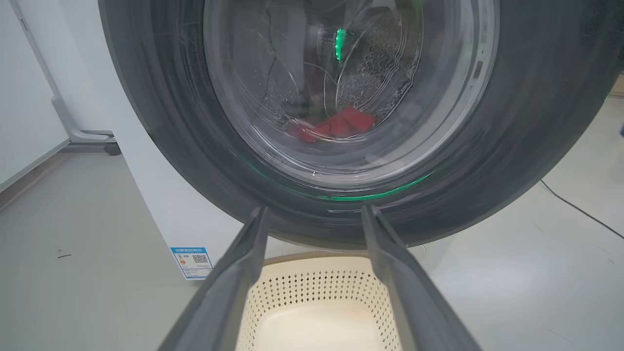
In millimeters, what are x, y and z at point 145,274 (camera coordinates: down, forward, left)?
(171, 449, 324)

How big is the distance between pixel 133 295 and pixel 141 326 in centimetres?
6.1

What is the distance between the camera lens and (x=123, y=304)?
15.68 inches

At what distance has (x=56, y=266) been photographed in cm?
41.2

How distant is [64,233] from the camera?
18.21 inches

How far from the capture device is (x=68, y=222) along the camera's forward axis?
1.583ft

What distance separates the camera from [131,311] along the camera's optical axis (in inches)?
15.54

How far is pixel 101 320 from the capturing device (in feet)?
1.223

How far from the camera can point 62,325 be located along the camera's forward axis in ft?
1.153

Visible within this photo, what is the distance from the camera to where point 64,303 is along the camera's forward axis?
37.3 cm

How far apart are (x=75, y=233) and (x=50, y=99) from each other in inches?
22.71

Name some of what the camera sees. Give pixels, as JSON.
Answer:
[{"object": "washing machine door", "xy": [160, 121]}, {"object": "thin cable", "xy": [575, 206]}, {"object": "white panel", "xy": [24, 97]}]

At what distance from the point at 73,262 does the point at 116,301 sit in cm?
12.6

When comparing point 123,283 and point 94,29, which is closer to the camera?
point 94,29

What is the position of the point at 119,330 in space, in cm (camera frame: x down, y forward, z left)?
(23.7, 37.0, 31.7)

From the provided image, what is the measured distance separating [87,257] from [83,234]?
0.061 m
